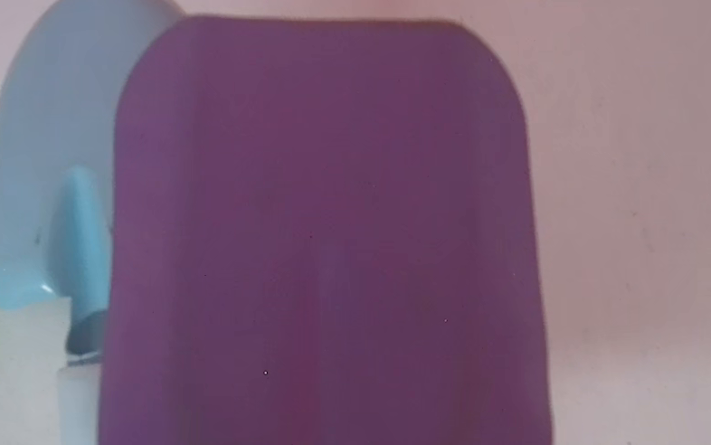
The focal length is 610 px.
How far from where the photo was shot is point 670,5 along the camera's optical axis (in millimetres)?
172

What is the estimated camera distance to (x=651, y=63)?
169 millimetres

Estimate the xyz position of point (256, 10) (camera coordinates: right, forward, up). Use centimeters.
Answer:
(-2.9, 18.0, 5.4)

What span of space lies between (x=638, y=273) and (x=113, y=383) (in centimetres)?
13.2

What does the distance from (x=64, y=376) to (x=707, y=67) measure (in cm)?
17.6

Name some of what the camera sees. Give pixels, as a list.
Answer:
- purple shovel (327, 301)

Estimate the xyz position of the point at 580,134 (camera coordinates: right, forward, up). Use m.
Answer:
(0.057, 0.166, 0.020)

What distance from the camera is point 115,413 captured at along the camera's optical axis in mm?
74

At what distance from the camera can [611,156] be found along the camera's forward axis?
0.17 m

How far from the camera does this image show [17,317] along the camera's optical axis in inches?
6.54

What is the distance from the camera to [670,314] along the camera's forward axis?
0.15 m

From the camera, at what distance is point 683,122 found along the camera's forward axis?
165 millimetres

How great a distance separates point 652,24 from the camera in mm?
171
